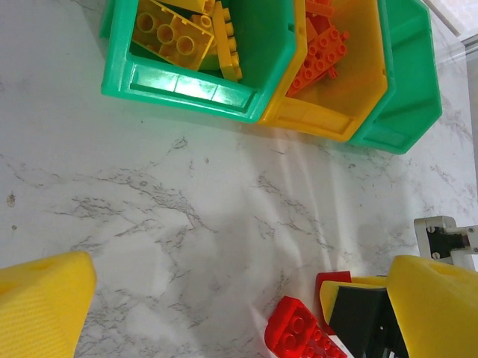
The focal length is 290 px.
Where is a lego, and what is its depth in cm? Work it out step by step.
Location: (168, 35)
Edges: (157, 55), (180, 15)
Size in pixels = sqrt((180 - 157)^2 + (55 - 15)^2) = 46 px
Real size ≈ 3.2 cm
Distance = focal length * real size / size in pixels = 290 * 3.2 / 46 = 20.2 cm
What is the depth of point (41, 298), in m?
0.072
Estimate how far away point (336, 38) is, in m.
0.284
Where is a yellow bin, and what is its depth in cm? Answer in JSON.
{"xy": [340, 104], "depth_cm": 30.9}
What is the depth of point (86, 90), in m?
0.202
